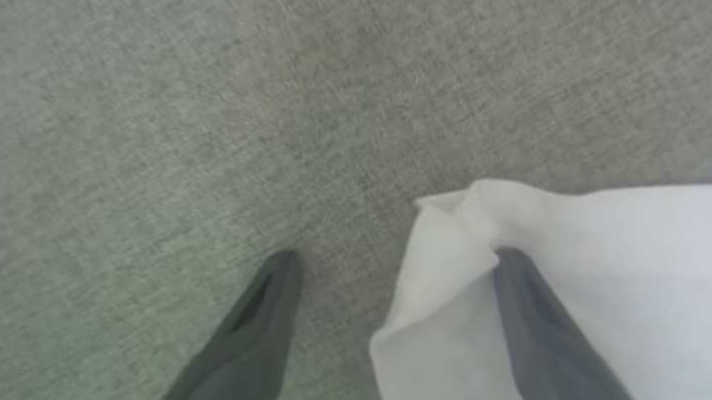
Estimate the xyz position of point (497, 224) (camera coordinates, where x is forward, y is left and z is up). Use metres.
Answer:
(0.092, -0.028, -0.005)

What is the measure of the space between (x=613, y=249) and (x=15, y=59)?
123mm

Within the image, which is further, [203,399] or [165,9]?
[165,9]

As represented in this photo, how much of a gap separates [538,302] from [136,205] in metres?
0.080

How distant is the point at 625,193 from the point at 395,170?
4.5cm

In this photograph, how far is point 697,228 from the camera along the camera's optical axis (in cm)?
8.4

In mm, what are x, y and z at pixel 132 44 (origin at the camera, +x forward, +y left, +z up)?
(103, 43, 30)

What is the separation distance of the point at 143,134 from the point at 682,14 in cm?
10.8

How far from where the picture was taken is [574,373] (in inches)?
2.66

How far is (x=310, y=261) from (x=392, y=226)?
1.8cm

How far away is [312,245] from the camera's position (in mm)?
101

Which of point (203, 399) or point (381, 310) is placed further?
point (381, 310)

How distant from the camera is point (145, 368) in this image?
104 mm

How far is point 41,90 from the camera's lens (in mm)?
105

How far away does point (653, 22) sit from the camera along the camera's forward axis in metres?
0.089

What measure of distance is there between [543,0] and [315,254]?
0.219 feet

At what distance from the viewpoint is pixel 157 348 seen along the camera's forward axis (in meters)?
0.104

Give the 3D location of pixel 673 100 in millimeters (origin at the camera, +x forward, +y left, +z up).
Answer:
(87, -60, 19)

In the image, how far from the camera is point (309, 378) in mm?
101

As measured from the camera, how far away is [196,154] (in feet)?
0.335
